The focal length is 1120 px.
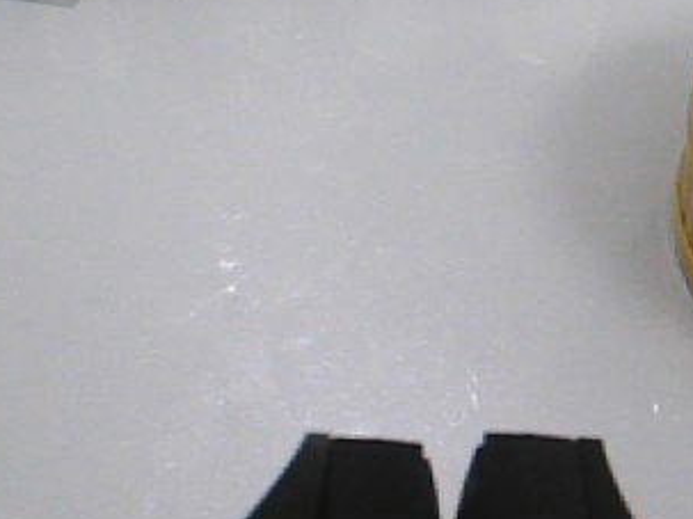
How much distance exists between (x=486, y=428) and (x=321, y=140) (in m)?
0.190

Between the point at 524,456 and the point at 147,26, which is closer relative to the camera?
the point at 524,456

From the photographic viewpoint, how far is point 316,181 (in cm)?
55.0

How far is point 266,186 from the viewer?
0.551 metres

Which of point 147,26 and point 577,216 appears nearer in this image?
point 577,216

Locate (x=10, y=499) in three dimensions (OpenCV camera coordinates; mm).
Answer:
(-129, 93, 451)

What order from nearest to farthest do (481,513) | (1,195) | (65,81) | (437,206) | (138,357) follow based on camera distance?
(481,513) → (138,357) → (437,206) → (1,195) → (65,81)

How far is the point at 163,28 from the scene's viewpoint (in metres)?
0.644

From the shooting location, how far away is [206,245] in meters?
0.529

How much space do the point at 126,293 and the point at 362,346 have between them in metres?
0.112

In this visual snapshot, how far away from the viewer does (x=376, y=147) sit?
1.845 ft

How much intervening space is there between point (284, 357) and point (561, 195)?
0.506ft

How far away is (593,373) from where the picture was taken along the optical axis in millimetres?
457

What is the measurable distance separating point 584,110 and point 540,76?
35 millimetres

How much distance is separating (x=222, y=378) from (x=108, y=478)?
6.1cm

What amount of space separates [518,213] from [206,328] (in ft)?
0.499

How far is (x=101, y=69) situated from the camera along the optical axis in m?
0.625

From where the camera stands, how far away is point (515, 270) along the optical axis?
1.636 feet

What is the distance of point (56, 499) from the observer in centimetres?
44.8

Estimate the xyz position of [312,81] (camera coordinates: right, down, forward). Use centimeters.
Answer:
(-1.8, -9.5, 60.1)

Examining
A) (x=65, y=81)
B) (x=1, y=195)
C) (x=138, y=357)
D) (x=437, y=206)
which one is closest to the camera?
(x=138, y=357)

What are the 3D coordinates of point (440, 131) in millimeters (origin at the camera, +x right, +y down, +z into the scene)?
(47, -65, 565)

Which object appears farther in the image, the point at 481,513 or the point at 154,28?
the point at 154,28
